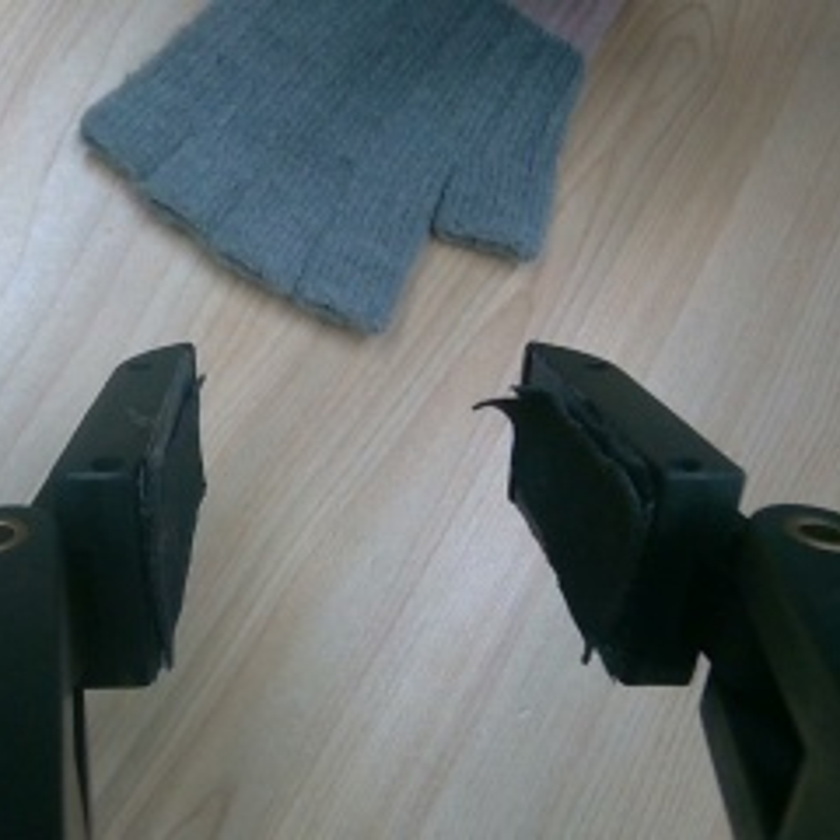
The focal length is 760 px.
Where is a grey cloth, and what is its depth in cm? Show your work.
Position in the image: (330, 127)
Edges: (117, 166), (554, 166)
Span in pixels = 554 − 117 = 437 px
True span ≈ 11.6 cm
Distance = focal length × true span ÷ span in pixels = 760 × 11.6 ÷ 437 = 20.2 cm
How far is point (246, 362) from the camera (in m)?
0.187
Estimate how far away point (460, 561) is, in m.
0.183
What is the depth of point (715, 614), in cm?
7.7
